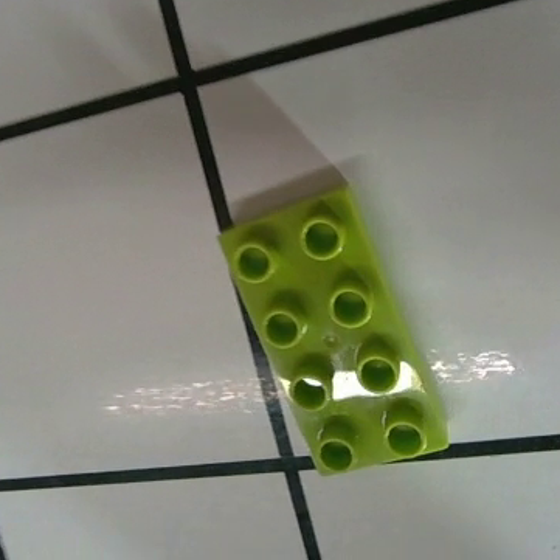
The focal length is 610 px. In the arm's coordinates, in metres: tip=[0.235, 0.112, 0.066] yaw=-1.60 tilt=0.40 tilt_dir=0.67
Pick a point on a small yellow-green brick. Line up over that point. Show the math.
Small yellow-green brick: at (331, 343)
Spot straight below the gripper: (318, 316)
Offset right in the picture: about 0.002 m
Offset up in the picture: about -0.007 m
Picture right, in the arm's axes = (cos(yaw), sin(yaw)) = (cos(-1.60), sin(-1.60)) = (-0.029, -1.000)
Picture up, in the arm's axes = (-sin(yaw), cos(yaw)) = (1.000, -0.029)
Move = offset right * picture right + offset up * picture up = 0.002 * (-0.029, -1.000) + (-0.007) * (1.000, -0.029) = (-0.007, -0.002) m
New position = tip + move = (0.235, 0.112) + (-0.007, -0.002) = (0.228, 0.110) m
Length of the move = sqrt((-0.007)^2 + (-0.002)^2) = 0.007 m
Lined up before moving (within 0.02 m)? 0.007 < 0.02, so yes
